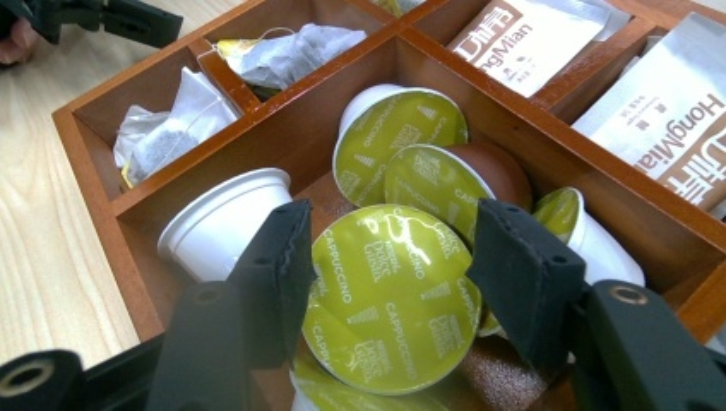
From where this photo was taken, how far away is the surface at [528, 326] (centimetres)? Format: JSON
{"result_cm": 7.0}
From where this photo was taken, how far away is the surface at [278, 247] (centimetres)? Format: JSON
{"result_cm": 7.3}
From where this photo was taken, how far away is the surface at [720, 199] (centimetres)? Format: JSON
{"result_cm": 11.1}
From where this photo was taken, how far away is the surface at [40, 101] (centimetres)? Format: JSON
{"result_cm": 23.8}
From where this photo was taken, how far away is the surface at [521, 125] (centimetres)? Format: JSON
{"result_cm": 11.8}
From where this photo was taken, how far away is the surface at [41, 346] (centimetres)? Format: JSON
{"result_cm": 15.6}
